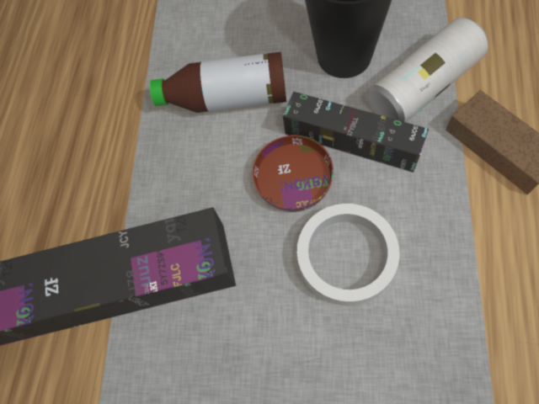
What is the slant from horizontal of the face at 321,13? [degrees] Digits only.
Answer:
83
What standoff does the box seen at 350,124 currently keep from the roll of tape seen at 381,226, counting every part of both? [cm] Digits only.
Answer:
6
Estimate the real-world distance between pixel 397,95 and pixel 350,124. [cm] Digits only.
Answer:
5
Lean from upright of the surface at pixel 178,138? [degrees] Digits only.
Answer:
90
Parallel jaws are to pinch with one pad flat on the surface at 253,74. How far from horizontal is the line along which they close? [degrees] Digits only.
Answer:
68
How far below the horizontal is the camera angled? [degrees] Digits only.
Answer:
68
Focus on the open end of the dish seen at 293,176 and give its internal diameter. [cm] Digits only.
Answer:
8
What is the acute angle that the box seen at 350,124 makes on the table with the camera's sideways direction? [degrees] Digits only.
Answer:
22
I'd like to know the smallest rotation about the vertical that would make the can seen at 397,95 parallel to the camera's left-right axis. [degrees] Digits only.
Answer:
40
